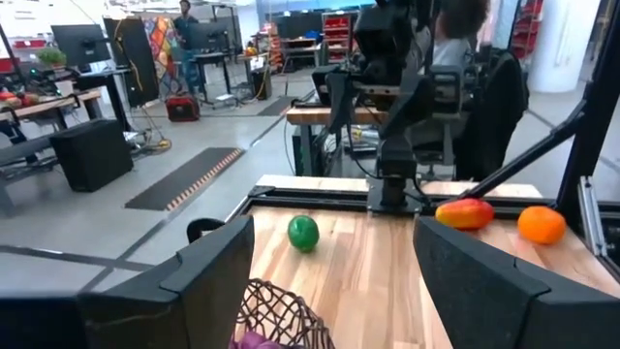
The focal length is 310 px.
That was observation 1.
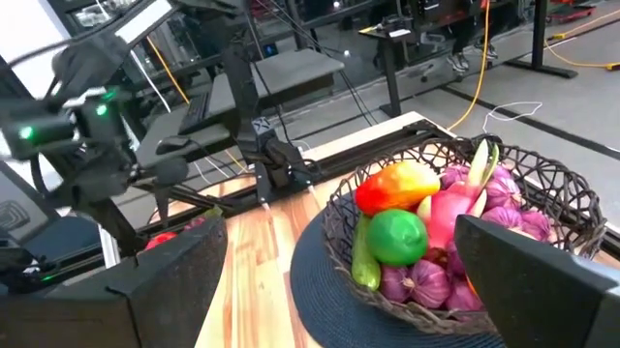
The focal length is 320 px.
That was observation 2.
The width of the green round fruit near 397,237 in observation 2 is 68 mm.
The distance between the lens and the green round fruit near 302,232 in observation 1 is 646 mm.
